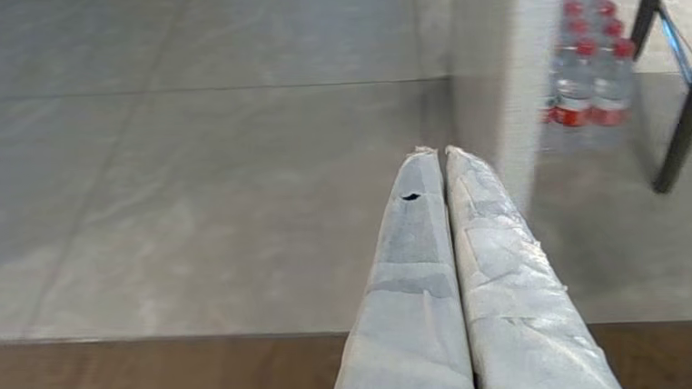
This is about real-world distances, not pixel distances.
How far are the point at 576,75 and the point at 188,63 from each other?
2.841 ft

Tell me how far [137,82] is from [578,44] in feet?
3.060

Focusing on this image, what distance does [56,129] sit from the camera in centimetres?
124.7

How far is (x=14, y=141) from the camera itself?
4.048ft

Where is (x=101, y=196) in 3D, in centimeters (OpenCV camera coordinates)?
(-43.5, 0.6, 109.0)

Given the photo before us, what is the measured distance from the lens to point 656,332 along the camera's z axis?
79.5 cm

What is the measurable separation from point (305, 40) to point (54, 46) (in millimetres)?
615

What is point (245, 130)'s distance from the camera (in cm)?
119.3

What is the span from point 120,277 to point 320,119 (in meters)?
0.478

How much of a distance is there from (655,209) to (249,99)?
0.813 meters

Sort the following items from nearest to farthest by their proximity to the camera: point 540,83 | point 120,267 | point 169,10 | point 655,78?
point 540,83 → point 120,267 → point 655,78 → point 169,10

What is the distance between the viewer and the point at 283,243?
973mm

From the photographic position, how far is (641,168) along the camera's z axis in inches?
40.02

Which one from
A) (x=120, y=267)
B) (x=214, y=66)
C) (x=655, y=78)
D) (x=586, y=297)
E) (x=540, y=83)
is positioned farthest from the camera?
(x=214, y=66)

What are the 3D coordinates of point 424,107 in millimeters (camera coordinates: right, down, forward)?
(160, -173, 1192)

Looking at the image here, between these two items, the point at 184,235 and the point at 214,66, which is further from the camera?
the point at 214,66

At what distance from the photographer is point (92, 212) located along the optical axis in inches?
41.93

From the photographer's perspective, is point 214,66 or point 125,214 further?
point 214,66

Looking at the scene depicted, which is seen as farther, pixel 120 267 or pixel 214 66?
pixel 214 66

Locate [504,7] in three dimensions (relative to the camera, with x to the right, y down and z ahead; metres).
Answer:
(0.146, -0.171, 0.536)

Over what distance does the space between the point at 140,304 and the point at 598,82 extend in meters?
0.807

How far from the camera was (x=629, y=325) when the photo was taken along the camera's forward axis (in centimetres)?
80.6

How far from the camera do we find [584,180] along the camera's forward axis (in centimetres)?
100.9
